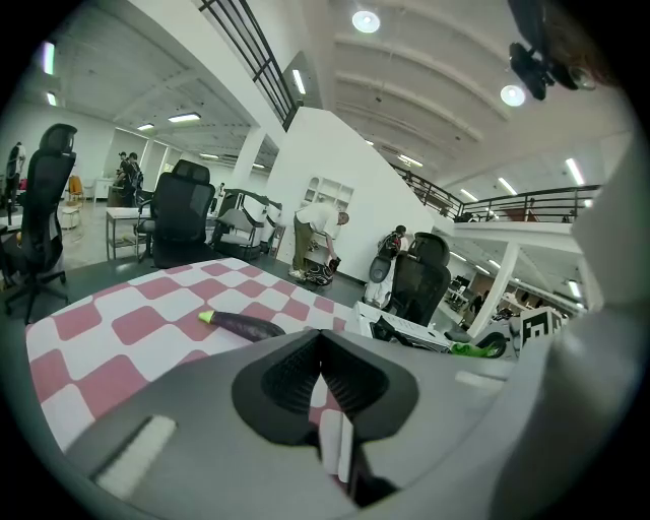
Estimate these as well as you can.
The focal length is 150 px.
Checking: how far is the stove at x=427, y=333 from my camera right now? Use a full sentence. The distance from the camera to the stove at x=427, y=333 comes out to 30.6 centimetres.
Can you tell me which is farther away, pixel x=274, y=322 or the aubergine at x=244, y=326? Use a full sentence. Between pixel x=274, y=322 and the aubergine at x=244, y=326, the one lying at greater depth is pixel x=274, y=322.
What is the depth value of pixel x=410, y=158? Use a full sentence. From the lens, pixel x=410, y=158 is about 608.0 centimetres away.
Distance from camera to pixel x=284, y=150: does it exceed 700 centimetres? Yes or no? No
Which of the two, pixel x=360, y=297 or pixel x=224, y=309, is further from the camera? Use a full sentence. Seen from the camera, of pixel x=360, y=297 and pixel x=224, y=309 the further one is pixel x=360, y=297.
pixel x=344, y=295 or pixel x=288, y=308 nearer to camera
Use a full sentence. The nearer to the camera, of pixel x=344, y=295 and pixel x=288, y=308, is pixel x=288, y=308.
